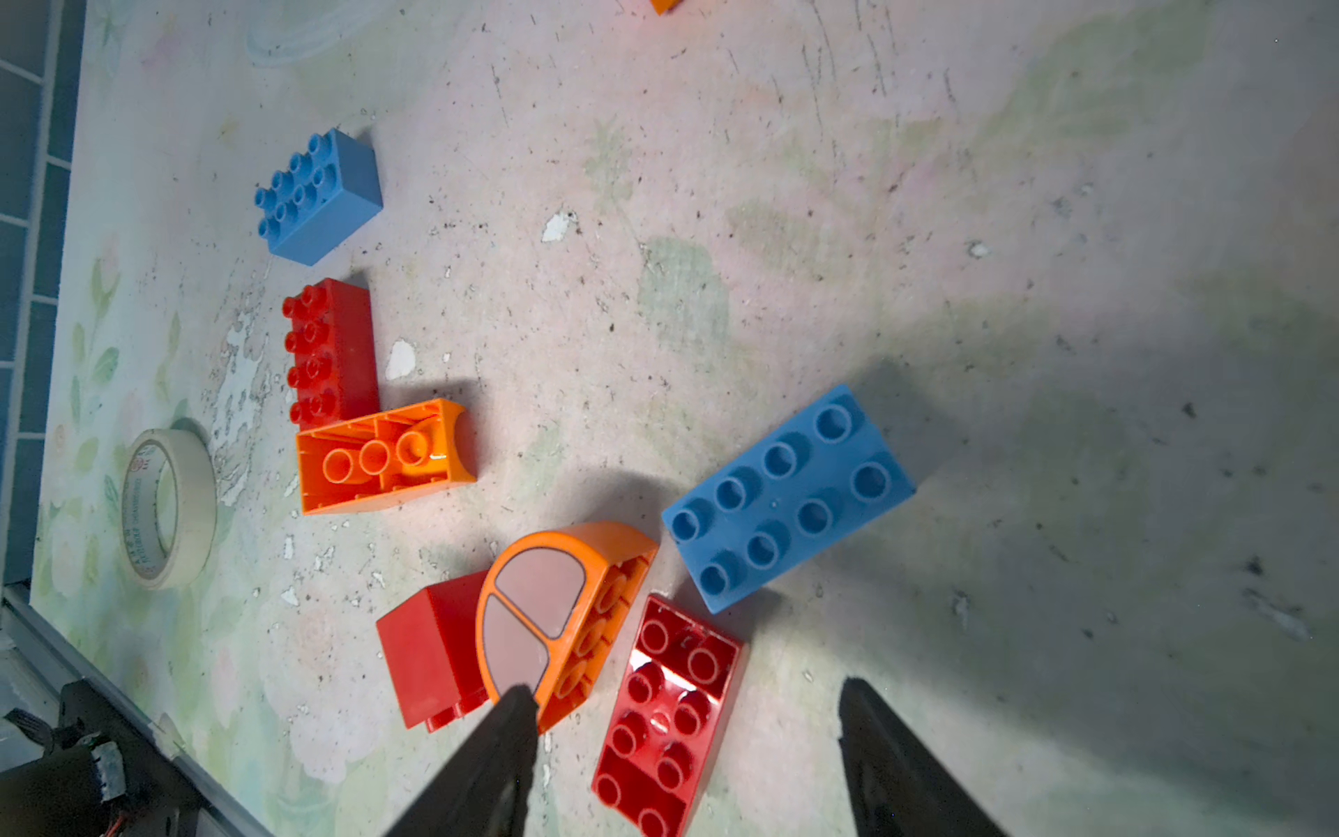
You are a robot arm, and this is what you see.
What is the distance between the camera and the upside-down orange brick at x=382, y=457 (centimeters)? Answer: 19.6 cm.
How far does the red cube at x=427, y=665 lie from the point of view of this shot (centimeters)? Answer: 16.6 cm.
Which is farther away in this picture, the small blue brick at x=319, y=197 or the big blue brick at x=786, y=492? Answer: The small blue brick.
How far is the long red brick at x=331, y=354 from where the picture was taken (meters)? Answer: 0.217 m.
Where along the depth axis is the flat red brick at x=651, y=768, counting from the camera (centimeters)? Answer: 14.2 cm.
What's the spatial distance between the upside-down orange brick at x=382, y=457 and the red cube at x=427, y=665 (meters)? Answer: 0.081 m.
